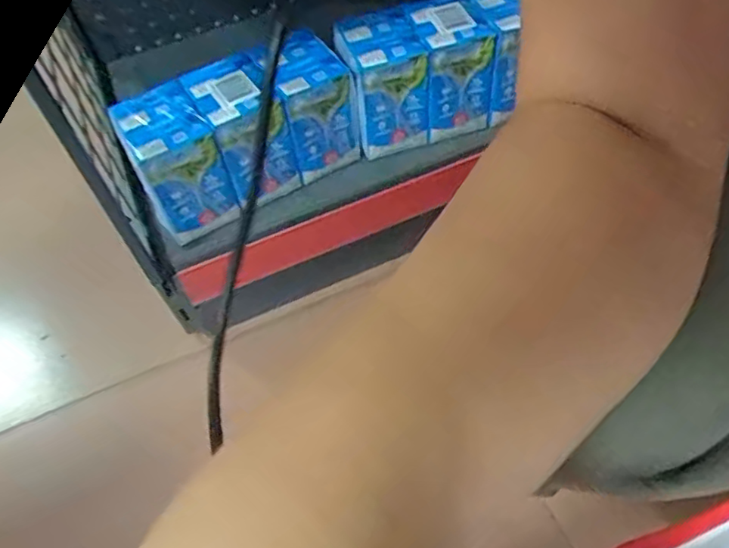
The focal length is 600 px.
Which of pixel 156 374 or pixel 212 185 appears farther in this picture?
pixel 156 374

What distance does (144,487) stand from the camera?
68.7 centimetres

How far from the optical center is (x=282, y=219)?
58.5cm

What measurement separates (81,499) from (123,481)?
0.149 feet

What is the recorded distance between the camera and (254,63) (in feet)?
1.722

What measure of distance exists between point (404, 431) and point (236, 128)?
450mm

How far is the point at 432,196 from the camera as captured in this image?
0.610 m

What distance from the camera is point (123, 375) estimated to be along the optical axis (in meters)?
0.670

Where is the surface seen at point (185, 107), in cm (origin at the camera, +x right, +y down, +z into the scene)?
(-15.0, -13.9, 49.9)

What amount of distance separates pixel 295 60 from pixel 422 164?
0.172 meters

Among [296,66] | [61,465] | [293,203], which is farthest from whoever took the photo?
[61,465]

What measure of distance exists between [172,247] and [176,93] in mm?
137

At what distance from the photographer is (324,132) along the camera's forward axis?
1.808 ft

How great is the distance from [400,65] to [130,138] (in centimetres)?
23.9

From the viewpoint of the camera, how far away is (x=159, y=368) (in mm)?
674

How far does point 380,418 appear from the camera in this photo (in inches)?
29.85

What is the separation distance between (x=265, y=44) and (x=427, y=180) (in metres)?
0.199

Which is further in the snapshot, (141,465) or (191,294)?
(141,465)

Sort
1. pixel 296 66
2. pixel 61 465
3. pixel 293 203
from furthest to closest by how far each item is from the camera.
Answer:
pixel 61 465 > pixel 293 203 > pixel 296 66

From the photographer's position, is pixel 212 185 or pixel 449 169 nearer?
pixel 212 185

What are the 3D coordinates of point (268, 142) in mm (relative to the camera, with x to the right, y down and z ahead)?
(-85, -117, 531)

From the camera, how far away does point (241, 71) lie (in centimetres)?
51.8

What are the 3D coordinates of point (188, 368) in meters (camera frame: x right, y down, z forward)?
(-0.202, 0.109, 0.684)
